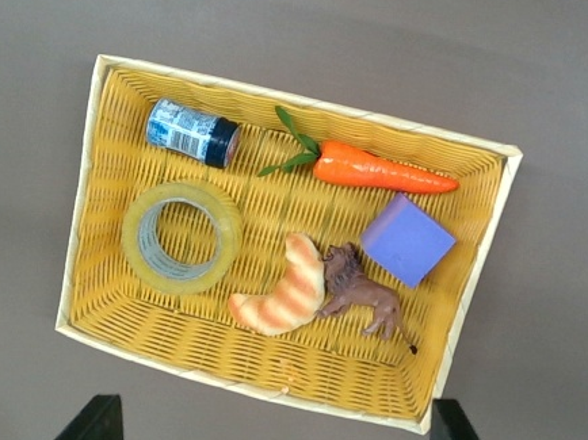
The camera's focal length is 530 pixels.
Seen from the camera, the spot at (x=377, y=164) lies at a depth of 50 centimetres.
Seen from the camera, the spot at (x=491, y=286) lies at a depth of 54 centimetres.
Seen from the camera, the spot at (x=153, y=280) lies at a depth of 52 centimetres.
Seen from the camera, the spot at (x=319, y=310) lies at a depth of 53 centimetres.
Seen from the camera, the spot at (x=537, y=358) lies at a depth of 54 centimetres.
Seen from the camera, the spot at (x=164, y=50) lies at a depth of 53 centimetres.
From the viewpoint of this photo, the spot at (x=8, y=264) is 59 centimetres away.
